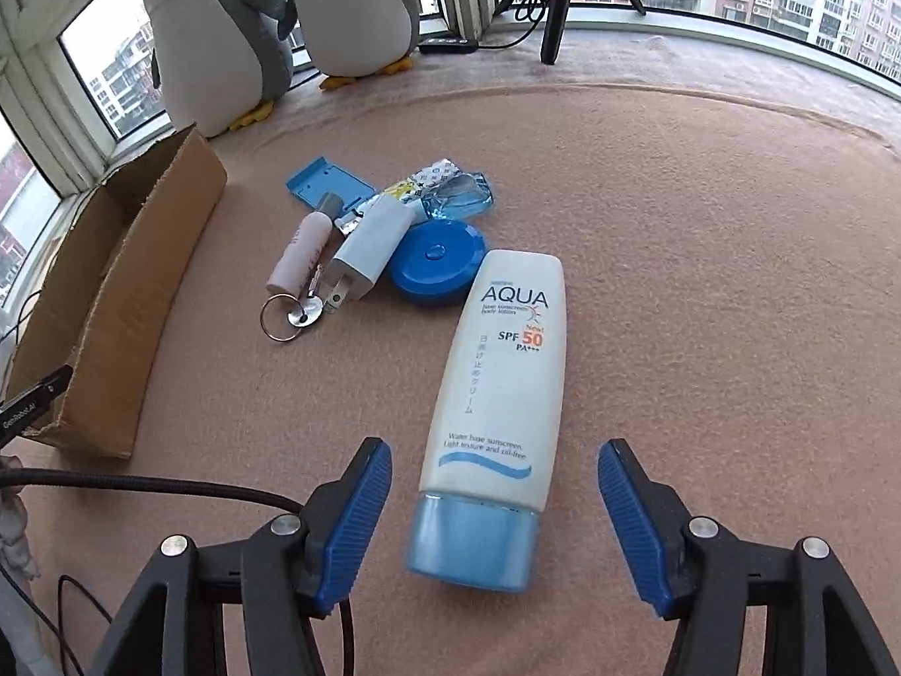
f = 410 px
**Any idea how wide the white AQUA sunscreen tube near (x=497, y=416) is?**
Roughly 0.043 m.

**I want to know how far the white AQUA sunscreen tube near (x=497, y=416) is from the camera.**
Maybe 0.134 m.

